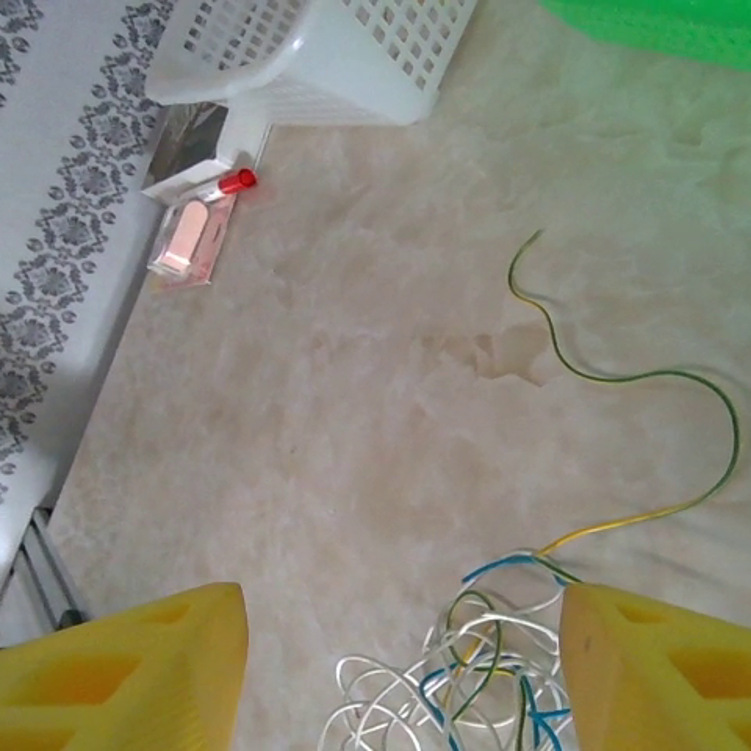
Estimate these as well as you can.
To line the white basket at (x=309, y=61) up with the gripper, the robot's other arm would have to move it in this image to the right.
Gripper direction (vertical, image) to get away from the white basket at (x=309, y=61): down.
